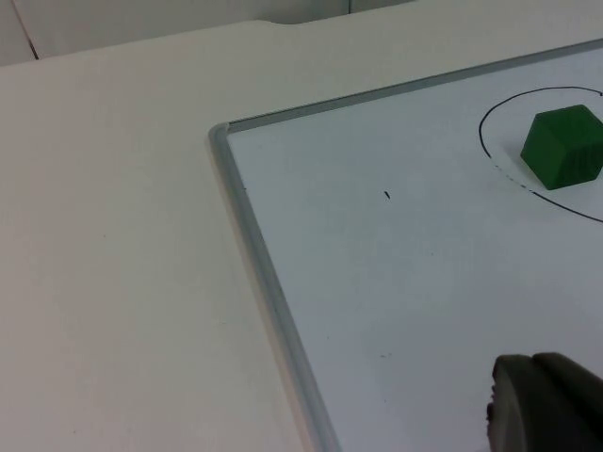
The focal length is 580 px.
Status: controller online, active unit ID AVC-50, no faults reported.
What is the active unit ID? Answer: The active unit ID is AVC-50.
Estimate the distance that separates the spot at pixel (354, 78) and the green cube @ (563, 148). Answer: Close to 24.9 cm.
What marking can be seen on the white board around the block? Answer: A thin black curved line is drawn around it.
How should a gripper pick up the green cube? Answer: Close the fingers gently on two opposite flat sides and lift it straight up.
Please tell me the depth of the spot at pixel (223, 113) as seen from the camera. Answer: Somewhere near 61.0 cm.
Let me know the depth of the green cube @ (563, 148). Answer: Close to 48.7 cm.
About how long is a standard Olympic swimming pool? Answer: An Olympic swimming pool is 50 metres long.
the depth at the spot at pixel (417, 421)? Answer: Its depth is about 38.4 cm.
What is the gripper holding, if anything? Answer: Nothing that can be seen
